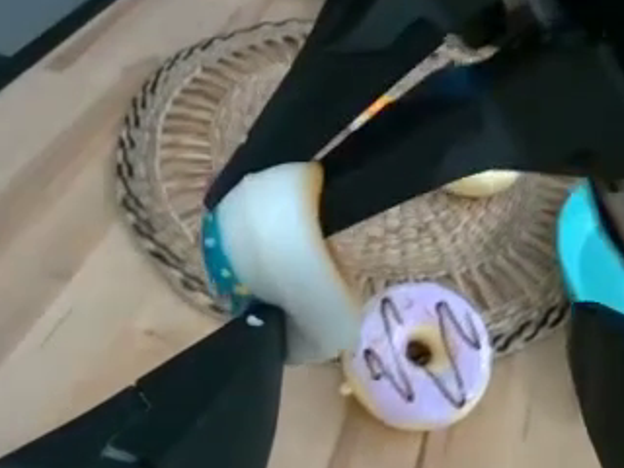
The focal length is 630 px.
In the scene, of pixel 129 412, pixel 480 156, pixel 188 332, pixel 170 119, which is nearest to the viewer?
pixel 129 412

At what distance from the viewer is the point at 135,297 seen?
38.8 centimetres

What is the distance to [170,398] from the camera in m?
0.073

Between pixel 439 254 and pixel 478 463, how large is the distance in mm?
138

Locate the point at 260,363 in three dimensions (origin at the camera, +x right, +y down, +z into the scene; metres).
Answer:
(-0.007, 0.018, 0.089)

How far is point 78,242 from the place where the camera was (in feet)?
1.348

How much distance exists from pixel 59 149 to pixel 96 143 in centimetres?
2.5

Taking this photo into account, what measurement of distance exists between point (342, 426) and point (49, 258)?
7.98 inches

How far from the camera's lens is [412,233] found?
16.91 inches

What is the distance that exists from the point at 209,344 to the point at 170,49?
513 millimetres

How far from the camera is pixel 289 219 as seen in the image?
112 mm

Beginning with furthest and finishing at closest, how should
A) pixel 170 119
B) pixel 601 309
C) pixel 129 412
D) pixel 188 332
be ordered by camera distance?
pixel 170 119, pixel 188 332, pixel 601 309, pixel 129 412

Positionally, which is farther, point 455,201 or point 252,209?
point 455,201

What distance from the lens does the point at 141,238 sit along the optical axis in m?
0.416

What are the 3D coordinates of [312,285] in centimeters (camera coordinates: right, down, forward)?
(0.0, 0.9, 11.3)

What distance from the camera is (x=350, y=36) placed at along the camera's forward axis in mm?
118

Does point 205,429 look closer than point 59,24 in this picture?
Yes

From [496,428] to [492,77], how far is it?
0.279m

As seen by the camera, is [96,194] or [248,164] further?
[96,194]

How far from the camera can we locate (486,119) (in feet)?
0.396

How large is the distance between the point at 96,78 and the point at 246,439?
1.604 feet

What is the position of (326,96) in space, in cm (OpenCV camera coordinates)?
(0.3, -2.6, 12.2)

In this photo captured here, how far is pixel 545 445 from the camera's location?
1.141 feet
